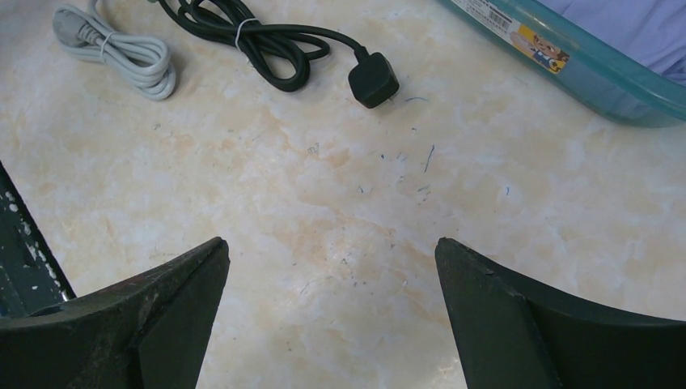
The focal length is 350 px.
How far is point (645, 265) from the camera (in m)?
0.246
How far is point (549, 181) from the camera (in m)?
0.270
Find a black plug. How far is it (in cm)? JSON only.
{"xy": [372, 80], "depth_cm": 27.6}
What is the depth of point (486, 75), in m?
0.296
